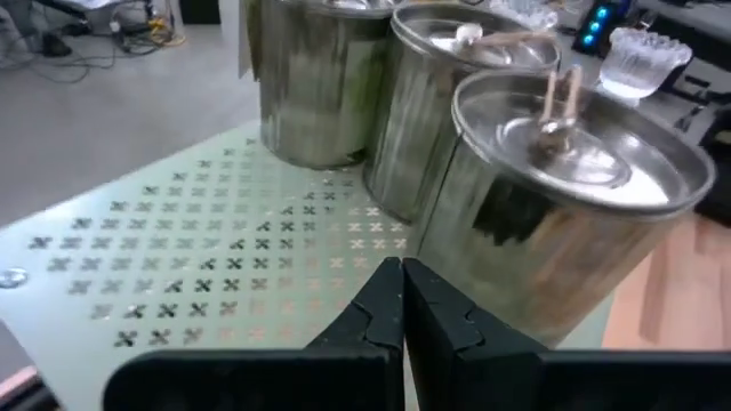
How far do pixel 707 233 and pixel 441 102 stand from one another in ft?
1.900

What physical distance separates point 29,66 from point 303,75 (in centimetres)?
272.0

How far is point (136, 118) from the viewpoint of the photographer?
71.92 inches

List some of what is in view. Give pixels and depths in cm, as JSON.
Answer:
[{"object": "pale-green cross-patterned stand", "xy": [171, 239], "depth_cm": 16.9}]

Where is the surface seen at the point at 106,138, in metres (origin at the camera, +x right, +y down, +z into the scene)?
(-1.200, -0.323, 1.679)

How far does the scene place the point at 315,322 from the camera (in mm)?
154

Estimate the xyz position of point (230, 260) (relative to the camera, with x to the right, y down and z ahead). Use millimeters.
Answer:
(-63, 23, 167)

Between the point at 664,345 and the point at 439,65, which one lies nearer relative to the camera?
the point at 439,65

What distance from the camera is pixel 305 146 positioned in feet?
0.688

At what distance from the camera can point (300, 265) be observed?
173 mm

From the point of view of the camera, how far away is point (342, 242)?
7.32 inches

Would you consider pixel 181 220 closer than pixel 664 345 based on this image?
Yes

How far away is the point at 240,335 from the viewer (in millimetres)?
144

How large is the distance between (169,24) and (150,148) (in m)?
1.306

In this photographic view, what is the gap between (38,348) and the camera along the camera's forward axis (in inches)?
4.97

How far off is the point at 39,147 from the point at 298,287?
6.566 feet

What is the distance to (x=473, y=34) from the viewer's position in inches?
6.33

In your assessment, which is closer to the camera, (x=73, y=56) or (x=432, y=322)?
(x=432, y=322)
